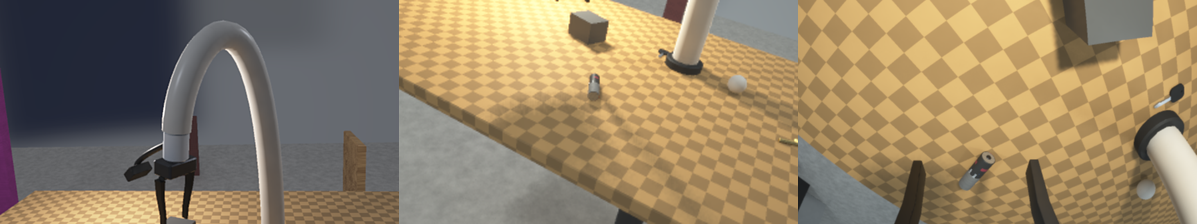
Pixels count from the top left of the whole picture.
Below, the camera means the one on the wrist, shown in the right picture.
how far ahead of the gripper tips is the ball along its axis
That'd be 7.1 centimetres.
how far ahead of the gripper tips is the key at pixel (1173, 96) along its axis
That'd be 11.3 centimetres.
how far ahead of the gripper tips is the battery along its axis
That'd be 9.1 centimetres.
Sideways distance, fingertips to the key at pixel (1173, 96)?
Close to 26.9 centimetres to the right.
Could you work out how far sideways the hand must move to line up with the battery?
From here, 0.1 centimetres to the right.
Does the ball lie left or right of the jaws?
Right, that's it.
